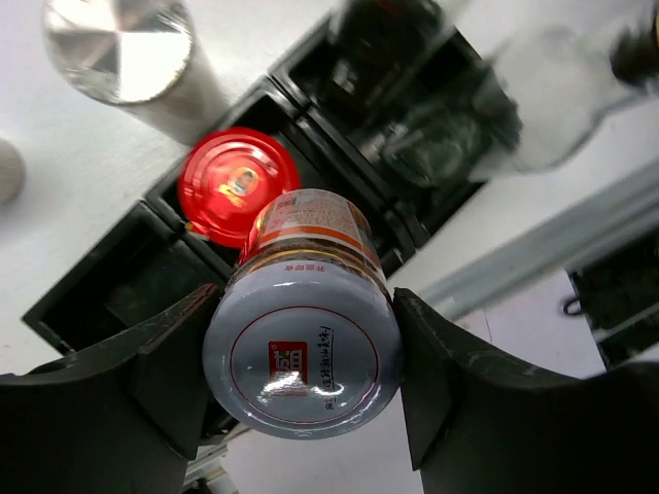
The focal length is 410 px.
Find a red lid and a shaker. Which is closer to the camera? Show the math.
Red lid: at (239, 169), depth ≈ 21.9 cm
Shaker: at (131, 56), depth ≈ 19.5 cm
Comparison: 19.5 < 21.9
Closer to the camera: shaker
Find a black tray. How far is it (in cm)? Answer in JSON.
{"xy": [140, 270], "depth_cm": 34.3}
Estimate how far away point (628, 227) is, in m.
0.385
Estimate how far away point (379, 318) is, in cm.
11.2
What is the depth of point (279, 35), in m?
0.344
